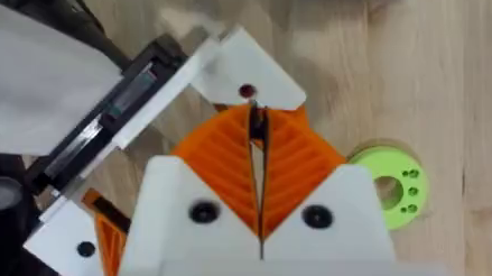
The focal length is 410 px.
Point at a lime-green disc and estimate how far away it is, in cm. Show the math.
Pixel: (392, 165)
Edges: (375, 147), (416, 217)
Apparent size = √((416 - 375)² + (217 - 147)²) = 81 px
True size ≈ 8.5 cm
Depth = focal length · true size / apparent size = 410 · 8.5 / 81 = 43.0 cm
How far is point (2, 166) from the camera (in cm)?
135.3
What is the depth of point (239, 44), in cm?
20.8
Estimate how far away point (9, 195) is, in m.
1.337
